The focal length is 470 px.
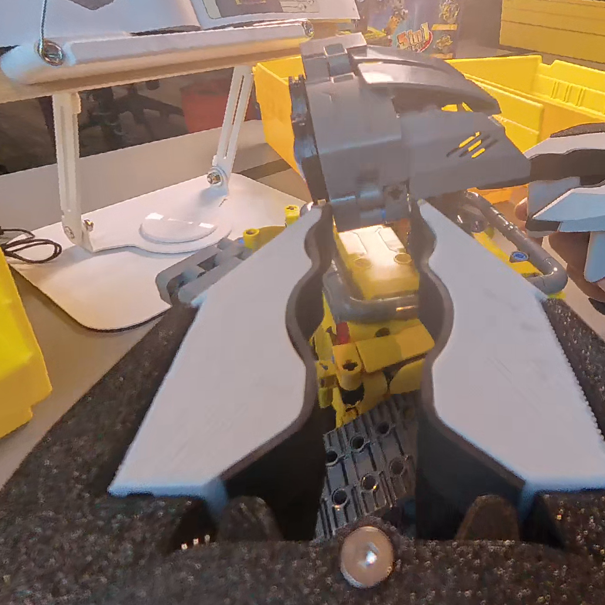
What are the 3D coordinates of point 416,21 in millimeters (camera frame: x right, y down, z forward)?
(172, -423, 649)

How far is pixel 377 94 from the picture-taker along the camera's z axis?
13.0cm

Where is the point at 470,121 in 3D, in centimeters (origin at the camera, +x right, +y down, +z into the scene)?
(5.2, -5.6, 13.3)

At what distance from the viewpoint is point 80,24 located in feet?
0.85

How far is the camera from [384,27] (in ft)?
2.11

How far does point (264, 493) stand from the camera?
0.07 m

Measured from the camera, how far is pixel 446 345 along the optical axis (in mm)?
83

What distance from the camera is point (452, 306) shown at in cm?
9.2

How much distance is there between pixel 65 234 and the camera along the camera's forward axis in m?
0.40

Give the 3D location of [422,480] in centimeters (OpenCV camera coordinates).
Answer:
(4.4, 6.2, 17.0)

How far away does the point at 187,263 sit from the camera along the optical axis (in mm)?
209

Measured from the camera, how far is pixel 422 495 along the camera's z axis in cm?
17.3
